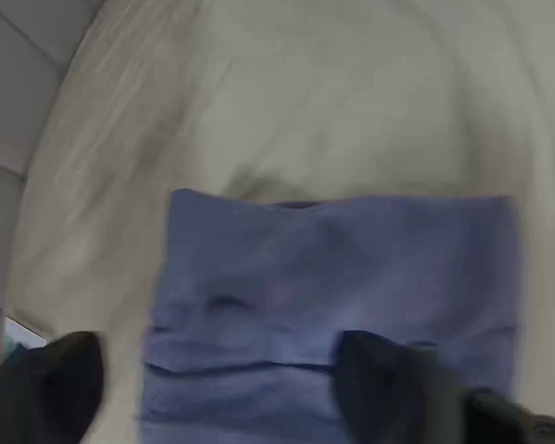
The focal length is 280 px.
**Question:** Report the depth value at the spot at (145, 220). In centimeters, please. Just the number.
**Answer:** 19.1

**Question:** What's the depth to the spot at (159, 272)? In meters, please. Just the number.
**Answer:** 0.165

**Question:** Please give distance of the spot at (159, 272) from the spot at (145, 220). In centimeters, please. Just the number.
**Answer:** 4.8

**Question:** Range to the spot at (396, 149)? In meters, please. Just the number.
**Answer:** 0.181

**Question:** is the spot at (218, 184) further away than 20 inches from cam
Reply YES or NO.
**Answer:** NO.

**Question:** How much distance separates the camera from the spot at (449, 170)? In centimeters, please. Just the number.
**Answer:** 17.4

